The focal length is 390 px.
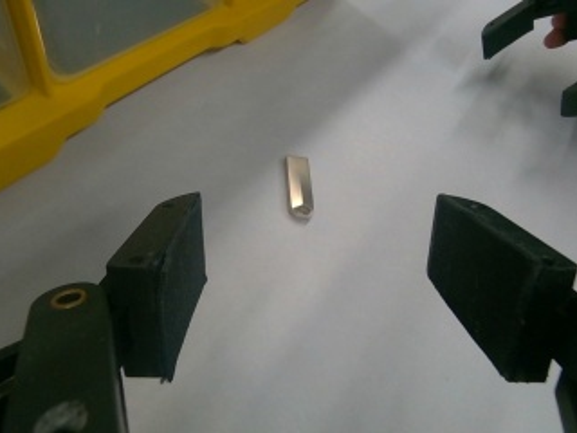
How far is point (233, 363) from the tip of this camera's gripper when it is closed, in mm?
74

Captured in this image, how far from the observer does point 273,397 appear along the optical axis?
0.151 m

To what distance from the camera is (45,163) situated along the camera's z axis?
169 mm

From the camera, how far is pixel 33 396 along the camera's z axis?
4.8 cm

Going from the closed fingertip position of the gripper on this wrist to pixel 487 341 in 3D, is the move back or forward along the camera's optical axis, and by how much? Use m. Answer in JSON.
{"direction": "back", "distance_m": 0.029}

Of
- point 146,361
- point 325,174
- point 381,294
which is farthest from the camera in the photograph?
point 325,174

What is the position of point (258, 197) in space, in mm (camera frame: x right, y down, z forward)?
(-15, -9, 196)

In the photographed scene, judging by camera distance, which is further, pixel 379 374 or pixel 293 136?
pixel 293 136

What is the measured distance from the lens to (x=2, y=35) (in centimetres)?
13.4

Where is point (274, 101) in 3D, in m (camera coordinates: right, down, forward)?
(-0.008, -0.069, 0.234)

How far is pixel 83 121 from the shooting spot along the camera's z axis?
0.565 ft

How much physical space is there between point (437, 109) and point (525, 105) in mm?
95

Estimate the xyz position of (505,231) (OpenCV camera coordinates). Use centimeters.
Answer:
(4.5, 0.3, 8.1)

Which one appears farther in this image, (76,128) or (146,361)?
(76,128)

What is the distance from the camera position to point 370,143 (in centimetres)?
24.2

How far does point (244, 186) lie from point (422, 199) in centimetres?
10.7

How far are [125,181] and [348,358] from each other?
12.7cm

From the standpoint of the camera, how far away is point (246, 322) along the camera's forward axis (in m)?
0.162

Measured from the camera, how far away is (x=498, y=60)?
345 millimetres

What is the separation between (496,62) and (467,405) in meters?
0.293

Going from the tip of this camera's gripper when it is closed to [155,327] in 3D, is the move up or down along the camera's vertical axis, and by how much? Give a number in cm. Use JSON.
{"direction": "down", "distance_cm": 1.8}

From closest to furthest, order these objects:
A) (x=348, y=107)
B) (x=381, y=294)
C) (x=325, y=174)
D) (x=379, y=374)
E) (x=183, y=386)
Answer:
(x=183, y=386) → (x=379, y=374) → (x=381, y=294) → (x=325, y=174) → (x=348, y=107)

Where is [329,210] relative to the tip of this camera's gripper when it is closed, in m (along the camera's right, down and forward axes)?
(0.014, -0.005, 0.094)

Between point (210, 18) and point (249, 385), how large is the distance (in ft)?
0.623

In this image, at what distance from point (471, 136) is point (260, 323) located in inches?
8.19

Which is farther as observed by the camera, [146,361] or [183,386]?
[183,386]

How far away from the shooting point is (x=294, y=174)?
20.9 cm
